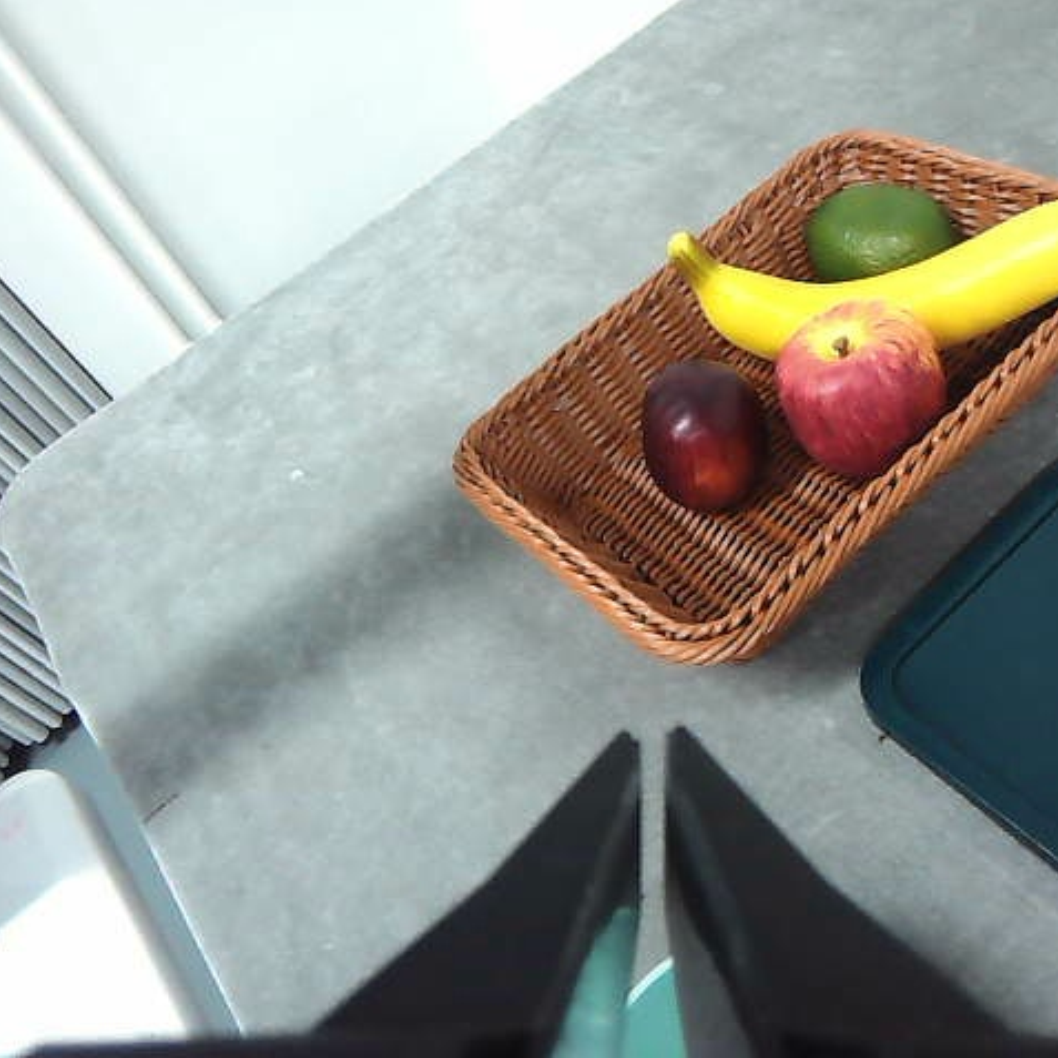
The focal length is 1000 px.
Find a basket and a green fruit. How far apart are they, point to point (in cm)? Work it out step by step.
Basket: at (702, 586), depth ~ 44.5 cm
Green fruit: at (879, 227), depth ~ 47.8 cm
Difference in the image plane ~ 19.0 cm
Depth difference = 47.8 - 44.5 = 3.3 cm
Distance = sqrt(difference in the image plane**2 + depth difference**2) = sqrt(19.0**2 + 3.3**2) = 19.3 cm
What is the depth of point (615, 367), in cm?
49.6
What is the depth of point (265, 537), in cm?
56.2
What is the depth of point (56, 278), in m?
1.254
